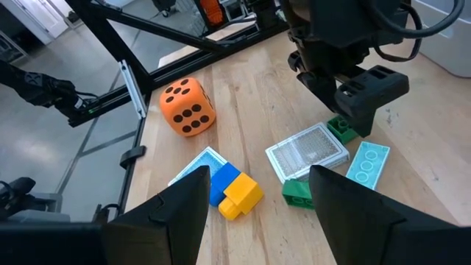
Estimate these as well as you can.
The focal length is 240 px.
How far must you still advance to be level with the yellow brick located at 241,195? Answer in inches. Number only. 6
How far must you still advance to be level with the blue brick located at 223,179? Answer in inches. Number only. 7
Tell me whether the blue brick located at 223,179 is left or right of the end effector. left
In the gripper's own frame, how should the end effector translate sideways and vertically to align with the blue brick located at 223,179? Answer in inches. 1 to the left / 5 down
